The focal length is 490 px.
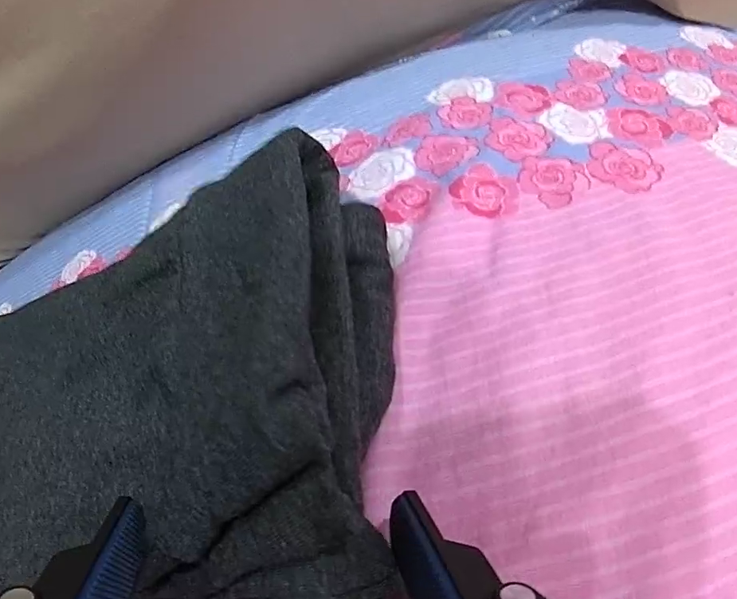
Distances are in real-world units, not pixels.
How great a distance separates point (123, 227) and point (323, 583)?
0.986 ft

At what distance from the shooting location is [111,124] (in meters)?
0.315

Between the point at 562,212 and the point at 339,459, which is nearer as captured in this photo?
the point at 339,459

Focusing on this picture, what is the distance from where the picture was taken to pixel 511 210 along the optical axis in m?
0.196

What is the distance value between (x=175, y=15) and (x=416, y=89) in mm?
159

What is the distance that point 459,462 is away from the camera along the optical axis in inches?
5.09

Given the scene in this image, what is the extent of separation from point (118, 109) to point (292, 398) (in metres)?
0.300

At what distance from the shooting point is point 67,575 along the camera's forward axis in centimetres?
6.5

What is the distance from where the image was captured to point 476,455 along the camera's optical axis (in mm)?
129

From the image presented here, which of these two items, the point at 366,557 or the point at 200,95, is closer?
the point at 366,557

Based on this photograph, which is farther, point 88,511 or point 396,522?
point 88,511

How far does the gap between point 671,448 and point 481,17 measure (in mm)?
348

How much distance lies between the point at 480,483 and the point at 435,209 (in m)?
0.123

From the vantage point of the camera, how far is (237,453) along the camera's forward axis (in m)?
0.110

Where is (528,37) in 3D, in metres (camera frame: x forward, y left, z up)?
(0.299, -0.120, 0.185)

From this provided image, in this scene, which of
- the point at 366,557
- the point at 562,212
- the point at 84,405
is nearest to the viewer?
the point at 366,557

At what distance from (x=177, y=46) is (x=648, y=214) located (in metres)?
0.290

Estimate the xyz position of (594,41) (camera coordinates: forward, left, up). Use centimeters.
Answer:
(28.0, -16.3, 18.0)

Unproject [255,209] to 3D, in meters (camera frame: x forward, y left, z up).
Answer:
(0.165, 0.038, 0.032)

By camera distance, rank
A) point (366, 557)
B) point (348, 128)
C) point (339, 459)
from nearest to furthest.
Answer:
point (366, 557) → point (339, 459) → point (348, 128)

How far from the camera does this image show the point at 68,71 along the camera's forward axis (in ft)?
0.864

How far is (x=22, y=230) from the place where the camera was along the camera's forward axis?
1.257 feet

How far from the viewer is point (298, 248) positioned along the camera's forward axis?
0.147 metres
